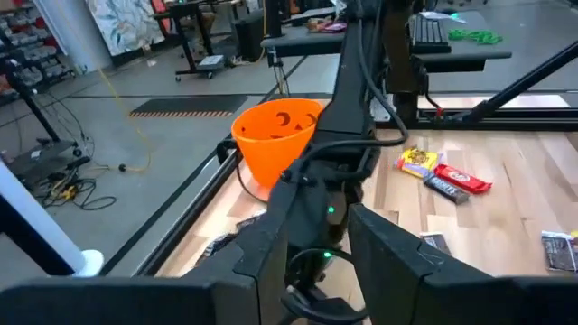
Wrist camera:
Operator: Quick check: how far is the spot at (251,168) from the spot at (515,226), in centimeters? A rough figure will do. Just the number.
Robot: 44
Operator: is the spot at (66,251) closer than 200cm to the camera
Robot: Yep.
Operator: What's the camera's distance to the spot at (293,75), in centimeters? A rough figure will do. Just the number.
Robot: 365
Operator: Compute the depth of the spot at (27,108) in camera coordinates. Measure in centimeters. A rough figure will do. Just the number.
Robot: 403
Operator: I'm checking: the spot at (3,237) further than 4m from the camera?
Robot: Nope.
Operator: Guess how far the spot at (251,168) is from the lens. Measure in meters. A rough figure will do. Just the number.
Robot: 0.57
